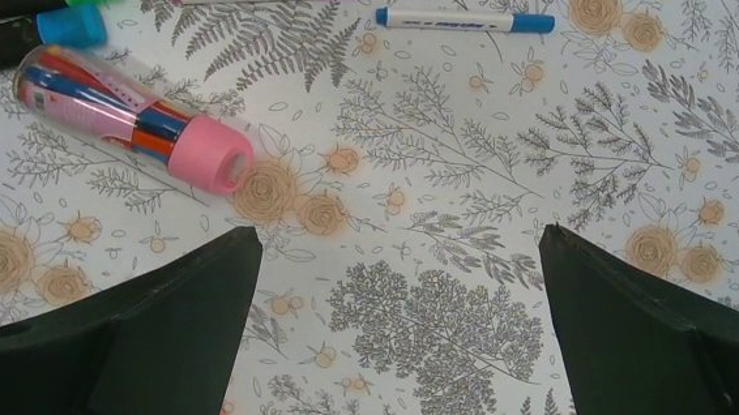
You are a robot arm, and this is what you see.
<question>Q: lateral offset of the pink tube at 129,120 from the end effector's fingertips.
Options: left by 15.7 cm | right by 15.7 cm</question>
<answer>left by 15.7 cm</answer>
<question>Distance of the pink tube at 129,120 from the lens?
Options: 53.4 cm | 8.8 cm | 29.2 cm | 16.0 cm</question>
<answer>29.2 cm</answer>
